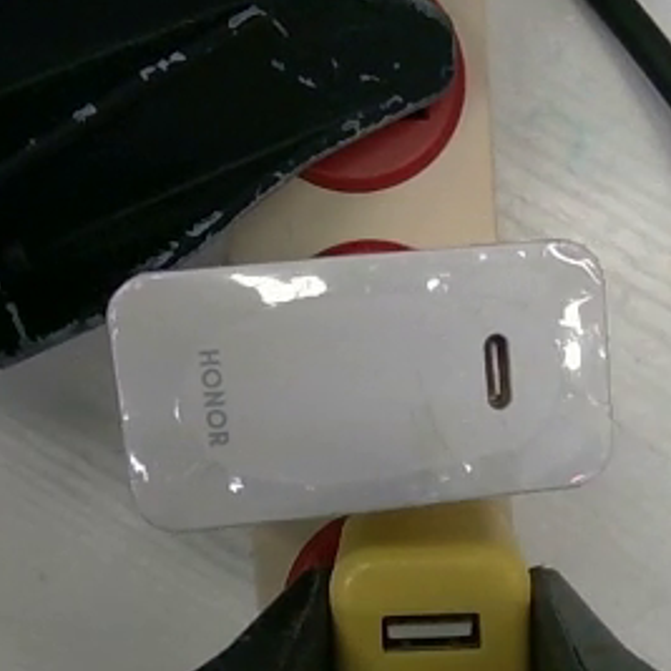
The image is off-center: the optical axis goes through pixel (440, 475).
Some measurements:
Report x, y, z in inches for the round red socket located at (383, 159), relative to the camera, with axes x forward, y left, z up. (6.2, 0.4, 2.0)
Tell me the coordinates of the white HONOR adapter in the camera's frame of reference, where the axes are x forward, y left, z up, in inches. (4.4, 0.2, 0.4)
